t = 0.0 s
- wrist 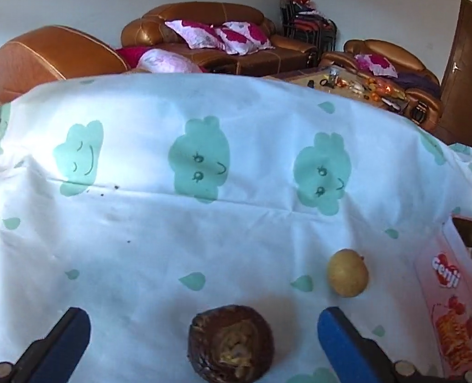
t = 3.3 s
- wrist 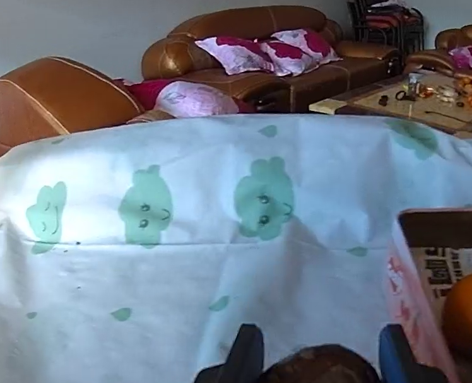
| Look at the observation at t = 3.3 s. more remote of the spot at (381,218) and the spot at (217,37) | spot at (217,37) |
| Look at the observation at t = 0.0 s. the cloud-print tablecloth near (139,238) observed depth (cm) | 16.3 |
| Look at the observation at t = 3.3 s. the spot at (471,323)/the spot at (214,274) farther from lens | spot at (214,274) |
